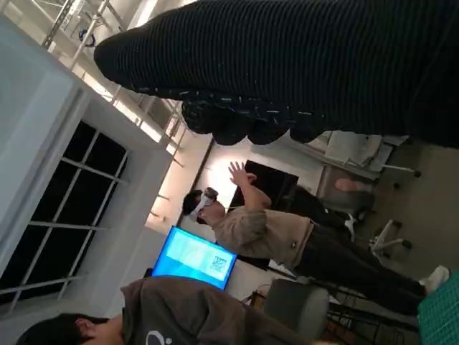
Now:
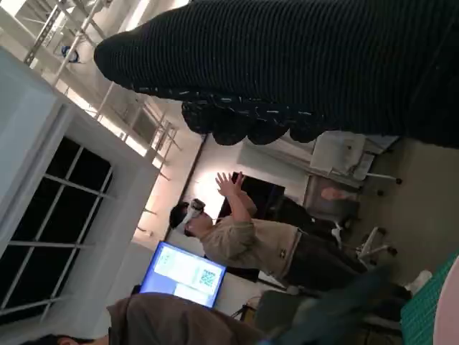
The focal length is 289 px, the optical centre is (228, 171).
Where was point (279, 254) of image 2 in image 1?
[290, 245]
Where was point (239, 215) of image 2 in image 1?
[251, 204]
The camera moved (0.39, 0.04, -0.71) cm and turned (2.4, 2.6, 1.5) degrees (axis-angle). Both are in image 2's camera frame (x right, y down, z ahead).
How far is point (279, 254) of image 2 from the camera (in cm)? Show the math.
Match in image 1: (290, 245)
Lens distortion: small
With the camera's turn undone = (290, 245) rotated by (-2.4, -2.6, -1.5) degrees = (279, 256)
Parallax in y = 256 - 254 = 2 px, too small to triangulate
Depth by eye ≈ 126.9 cm
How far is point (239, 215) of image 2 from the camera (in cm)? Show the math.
Match in image 1: (251, 204)
Lens distortion: small
With the camera's turn undone = (251, 204) rotated by (-2.4, -2.6, -1.5) degrees = (239, 216)
Parallax in y = 216 - 215 = 1 px, too small to triangulate
Depth by eye ≈ 127.9 cm
